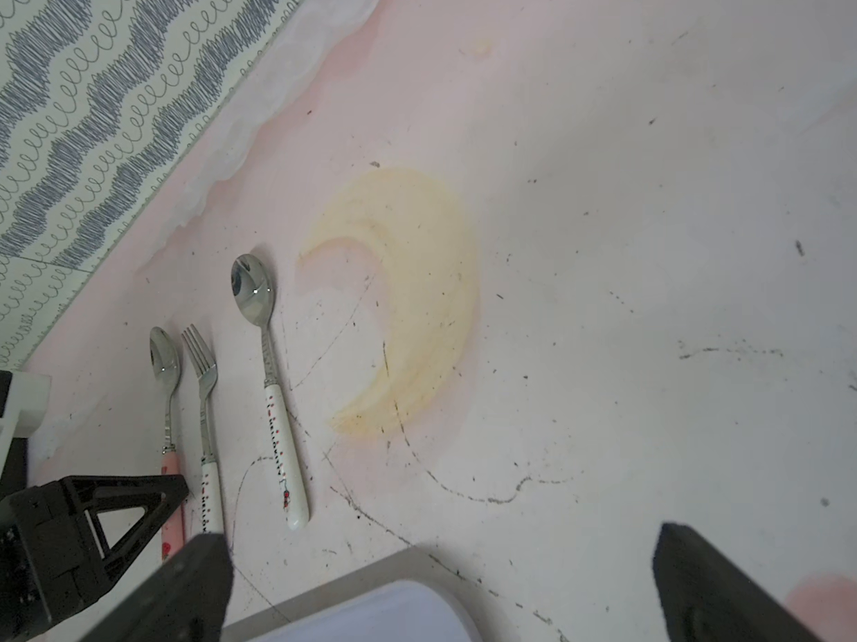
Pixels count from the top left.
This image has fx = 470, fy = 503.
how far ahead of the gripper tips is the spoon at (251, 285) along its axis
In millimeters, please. Along the tool axis, the spoon at (251, 285) sits beyond the tool tip by 230 millimeters.
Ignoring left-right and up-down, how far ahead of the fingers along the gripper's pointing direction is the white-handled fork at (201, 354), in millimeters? The forward offset of the white-handled fork at (201, 354) from the gripper's fingertips along the gripper's axis is 245 millimeters.
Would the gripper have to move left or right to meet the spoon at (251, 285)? Measured against the claw, the spoon at (251, 285) lies left.
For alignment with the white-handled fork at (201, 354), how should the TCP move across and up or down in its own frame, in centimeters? The alignment correction needed for the white-handled fork at (201, 354) in the gripper's frame is 19.0 centimeters to the left and 12.0 centimeters down.
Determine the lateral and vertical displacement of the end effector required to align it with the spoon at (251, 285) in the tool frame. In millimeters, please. The alignment correction needed for the spoon at (251, 285) in the gripper frame is 132 millimeters to the left and 55 millimeters down.
